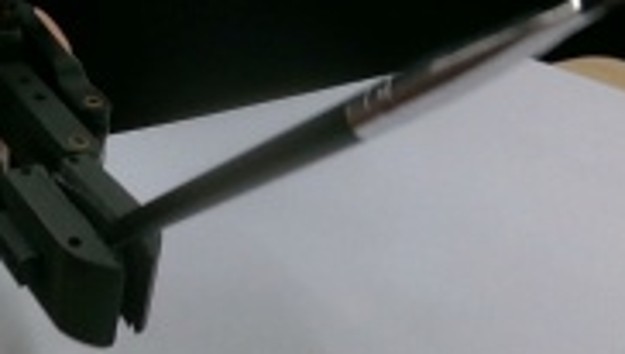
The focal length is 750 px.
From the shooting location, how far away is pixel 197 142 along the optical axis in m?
0.488

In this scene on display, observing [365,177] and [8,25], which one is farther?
[365,177]

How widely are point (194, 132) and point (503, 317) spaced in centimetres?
26.5

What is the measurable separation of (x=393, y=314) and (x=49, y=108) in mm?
175

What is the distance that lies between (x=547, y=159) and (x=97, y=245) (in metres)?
0.337

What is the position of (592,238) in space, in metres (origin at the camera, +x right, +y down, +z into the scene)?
(0.126, 0.029, 0.360)

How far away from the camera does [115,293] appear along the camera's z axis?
0.146 metres

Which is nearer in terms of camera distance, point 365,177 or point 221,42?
point 365,177

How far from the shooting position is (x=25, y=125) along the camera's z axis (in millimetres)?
191

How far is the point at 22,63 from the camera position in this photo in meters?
0.208

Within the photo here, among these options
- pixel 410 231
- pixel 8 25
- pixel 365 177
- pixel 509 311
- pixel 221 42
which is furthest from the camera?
pixel 221 42

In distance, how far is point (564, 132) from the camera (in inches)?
18.43

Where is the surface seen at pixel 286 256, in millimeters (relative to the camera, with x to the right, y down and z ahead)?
(-13, 38, 356)

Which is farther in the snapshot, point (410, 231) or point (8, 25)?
point (410, 231)

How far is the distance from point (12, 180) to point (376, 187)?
0.279m

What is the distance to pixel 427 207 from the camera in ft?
1.293

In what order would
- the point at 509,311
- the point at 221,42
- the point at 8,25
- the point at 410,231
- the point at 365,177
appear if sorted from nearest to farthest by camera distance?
the point at 8,25
the point at 509,311
the point at 410,231
the point at 365,177
the point at 221,42

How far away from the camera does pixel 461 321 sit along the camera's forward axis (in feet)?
1.006

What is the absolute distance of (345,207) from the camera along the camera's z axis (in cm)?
39.8

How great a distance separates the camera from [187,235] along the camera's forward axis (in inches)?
14.90

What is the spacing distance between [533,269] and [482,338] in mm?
56

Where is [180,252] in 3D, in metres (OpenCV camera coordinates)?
(-0.066, 0.038, 0.364)

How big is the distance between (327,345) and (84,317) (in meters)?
0.162
